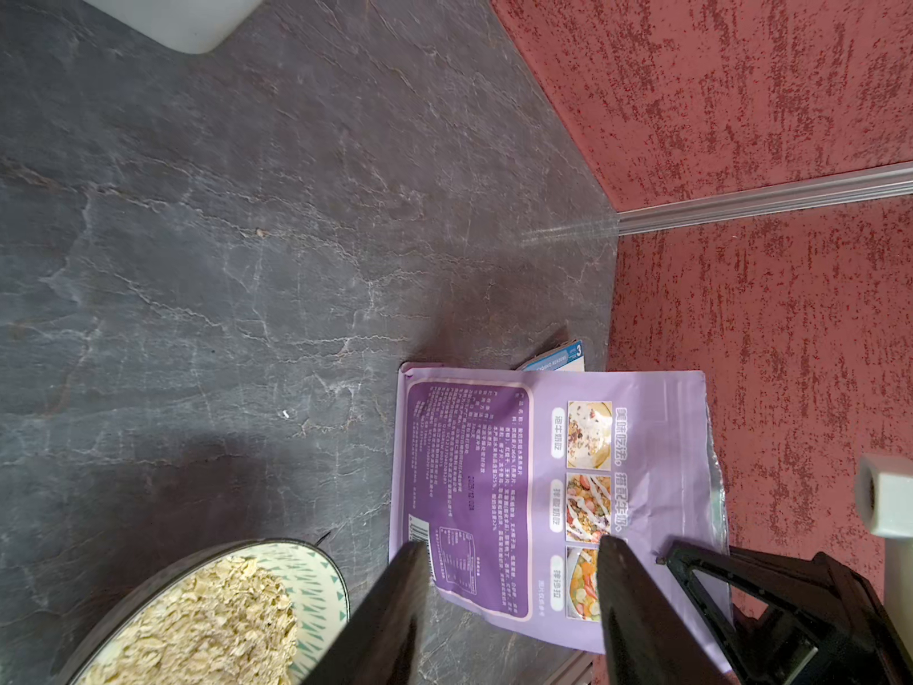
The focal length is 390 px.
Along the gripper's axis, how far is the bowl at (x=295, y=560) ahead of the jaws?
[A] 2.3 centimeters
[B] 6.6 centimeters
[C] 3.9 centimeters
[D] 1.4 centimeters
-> [B] 6.6 centimeters
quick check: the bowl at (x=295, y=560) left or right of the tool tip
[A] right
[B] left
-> [B] left
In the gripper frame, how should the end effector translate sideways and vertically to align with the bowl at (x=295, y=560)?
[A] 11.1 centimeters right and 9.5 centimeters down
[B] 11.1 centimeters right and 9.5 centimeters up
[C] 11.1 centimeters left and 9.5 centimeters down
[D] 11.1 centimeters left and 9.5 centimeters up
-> [C] 11.1 centimeters left and 9.5 centimeters down
